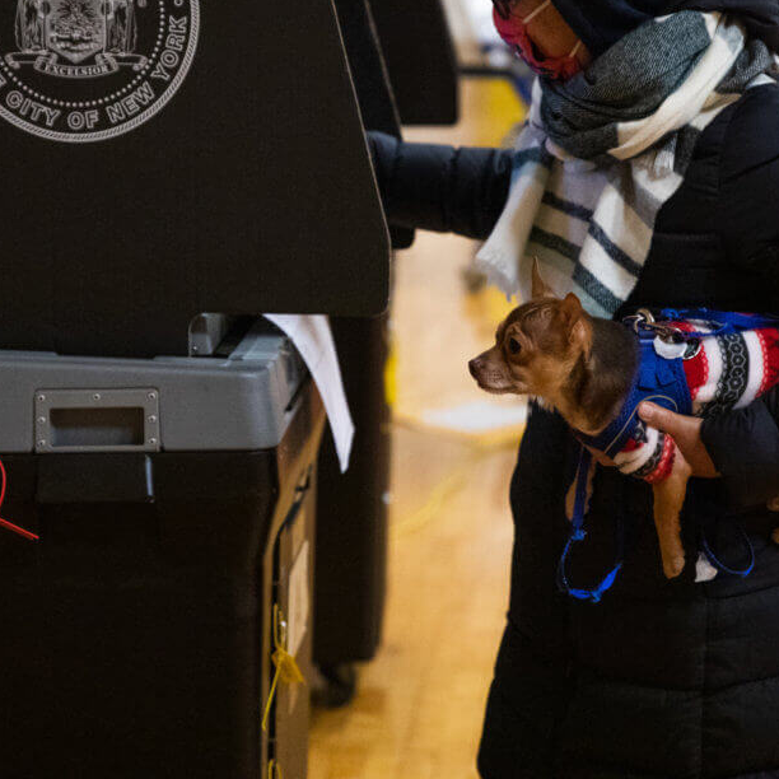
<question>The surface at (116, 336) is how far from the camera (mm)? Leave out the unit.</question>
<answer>2361</answer>
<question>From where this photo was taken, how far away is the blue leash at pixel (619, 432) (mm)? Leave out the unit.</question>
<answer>2209</answer>
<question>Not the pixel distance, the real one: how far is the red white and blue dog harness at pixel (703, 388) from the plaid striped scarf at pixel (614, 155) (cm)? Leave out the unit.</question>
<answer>23.2</answer>
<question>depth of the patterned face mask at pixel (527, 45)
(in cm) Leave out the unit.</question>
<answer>233.4</answer>
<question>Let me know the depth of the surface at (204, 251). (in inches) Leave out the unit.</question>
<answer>92.1</answer>
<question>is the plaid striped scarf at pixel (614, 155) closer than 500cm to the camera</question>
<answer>Yep.</answer>
